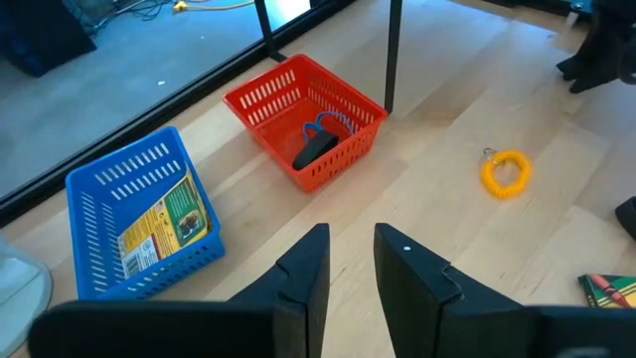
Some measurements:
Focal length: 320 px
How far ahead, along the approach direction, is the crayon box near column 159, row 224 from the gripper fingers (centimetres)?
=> 17.0 centimeters
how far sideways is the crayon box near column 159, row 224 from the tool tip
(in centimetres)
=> left 16.1 centimeters
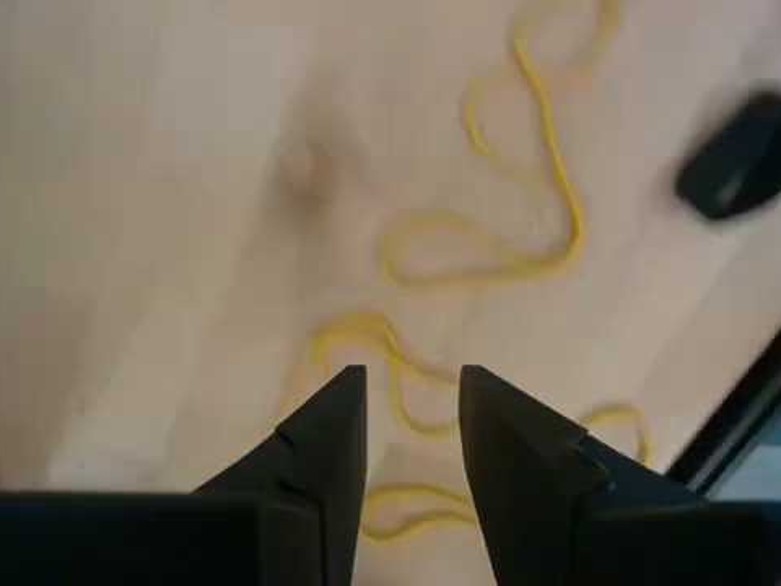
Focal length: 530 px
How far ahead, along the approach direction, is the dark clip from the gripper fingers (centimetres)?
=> 9.7 centimeters
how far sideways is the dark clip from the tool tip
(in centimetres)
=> right 12.8 centimeters
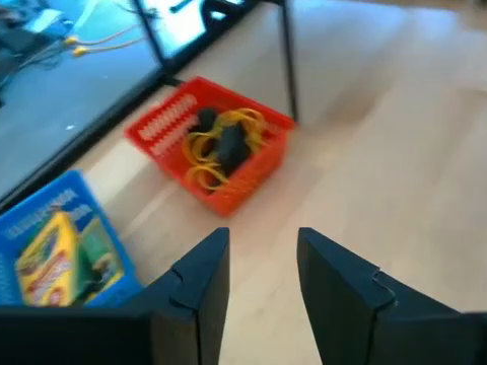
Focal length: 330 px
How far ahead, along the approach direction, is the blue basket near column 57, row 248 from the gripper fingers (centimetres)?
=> 16.6 centimeters
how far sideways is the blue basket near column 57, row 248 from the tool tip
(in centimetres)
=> left 17.2 centimeters
